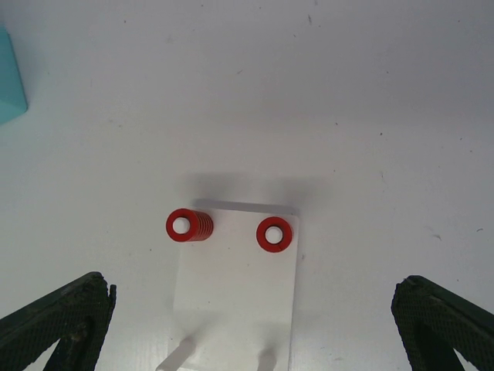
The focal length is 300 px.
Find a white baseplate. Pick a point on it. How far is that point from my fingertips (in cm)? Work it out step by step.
Where the fingertips would meet: pixel (249, 290), depth ≈ 9.6 cm
White baseplate: pixel (234, 301), depth ≈ 30.0 cm
Ahead = object depth - fingertip depth = 30.0 - 9.6 = 20.4 cm
Right of the fingertips ≈ -1.4 cm
Down from the fingertips ≈ 8.1 cm
Total distance = √(ahead² + right² + down²) = √(20.4² + (-1.4)² + 8.1²) = 22.0 cm
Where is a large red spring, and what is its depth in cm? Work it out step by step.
Position in the image: (187, 224)
Opposite edges: (189, 209), (189, 240)
Span in pixels = 240 - 209 = 31 px
True span ≈ 2.7 cm
Distance from the camera = focal length × true span / span in pixels = 300 × 2.7 / 31 = 26.1 cm
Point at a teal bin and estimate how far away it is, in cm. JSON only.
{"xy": [12, 98], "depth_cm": 36.2}
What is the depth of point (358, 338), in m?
0.289
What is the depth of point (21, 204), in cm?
36.6
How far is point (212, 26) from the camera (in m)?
0.367
